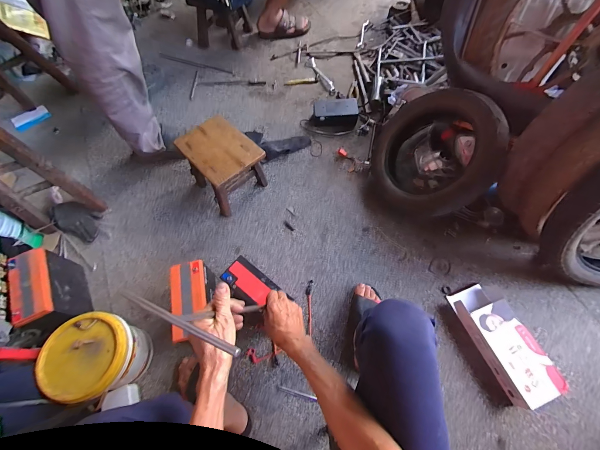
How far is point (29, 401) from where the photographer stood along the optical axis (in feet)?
1.845

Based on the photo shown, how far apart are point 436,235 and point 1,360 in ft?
3.739

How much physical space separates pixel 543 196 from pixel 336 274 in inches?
21.85

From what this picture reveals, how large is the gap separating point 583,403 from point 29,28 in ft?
7.570

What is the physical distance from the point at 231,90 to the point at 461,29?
858 mm

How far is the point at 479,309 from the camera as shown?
0.734 metres

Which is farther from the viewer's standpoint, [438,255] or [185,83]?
[185,83]

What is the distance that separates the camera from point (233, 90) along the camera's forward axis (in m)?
1.187

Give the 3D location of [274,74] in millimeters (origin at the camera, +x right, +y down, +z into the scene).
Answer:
(-112, -670, 1224)

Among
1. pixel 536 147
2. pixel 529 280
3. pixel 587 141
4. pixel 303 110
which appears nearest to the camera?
pixel 587 141

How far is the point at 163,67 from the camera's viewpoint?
4.141 feet

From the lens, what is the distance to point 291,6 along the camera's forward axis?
4.757 ft

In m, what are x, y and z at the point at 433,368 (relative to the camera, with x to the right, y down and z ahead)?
(0.161, 0.174, 0.332)

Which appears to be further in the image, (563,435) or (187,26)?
(187,26)

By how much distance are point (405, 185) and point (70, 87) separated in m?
1.461

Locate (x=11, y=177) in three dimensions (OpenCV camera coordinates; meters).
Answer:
(-1.088, -0.180, 1.038)

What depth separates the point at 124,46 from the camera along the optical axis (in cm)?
67.7

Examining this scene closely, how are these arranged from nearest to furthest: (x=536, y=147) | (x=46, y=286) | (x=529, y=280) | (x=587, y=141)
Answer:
(x=587, y=141) < (x=536, y=147) < (x=46, y=286) < (x=529, y=280)

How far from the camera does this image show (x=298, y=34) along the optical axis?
1.349 metres

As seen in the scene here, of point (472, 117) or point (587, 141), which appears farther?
point (472, 117)

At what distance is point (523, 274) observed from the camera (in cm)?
84.1

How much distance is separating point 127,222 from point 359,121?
928 mm

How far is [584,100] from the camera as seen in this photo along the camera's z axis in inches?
21.24
